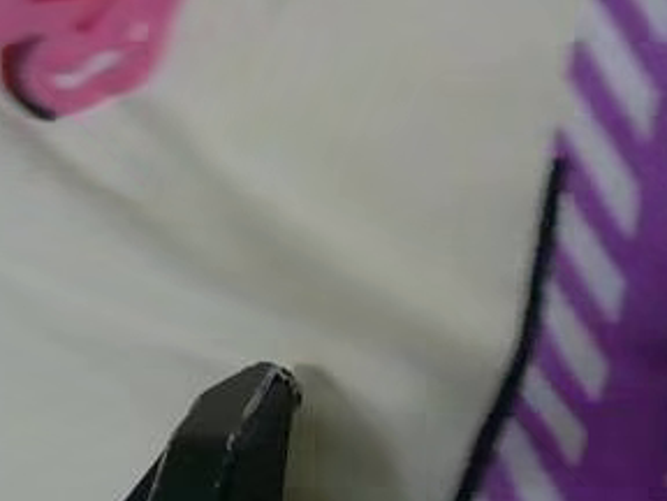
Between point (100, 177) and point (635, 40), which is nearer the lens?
point (635, 40)
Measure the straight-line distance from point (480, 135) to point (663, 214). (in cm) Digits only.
2.6
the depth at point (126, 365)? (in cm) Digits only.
13.0
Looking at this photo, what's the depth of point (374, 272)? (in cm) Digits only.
12.1
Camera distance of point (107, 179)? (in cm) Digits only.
14.1
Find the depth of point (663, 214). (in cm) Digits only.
10.6
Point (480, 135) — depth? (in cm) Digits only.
12.1
